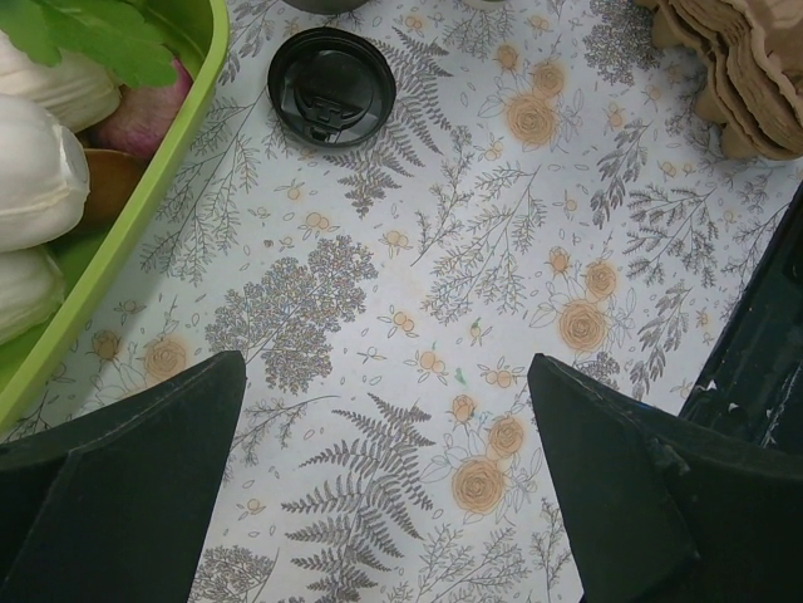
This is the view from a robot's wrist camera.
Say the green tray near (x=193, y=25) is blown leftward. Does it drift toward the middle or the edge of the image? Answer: the edge
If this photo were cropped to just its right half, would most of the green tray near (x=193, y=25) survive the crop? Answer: no
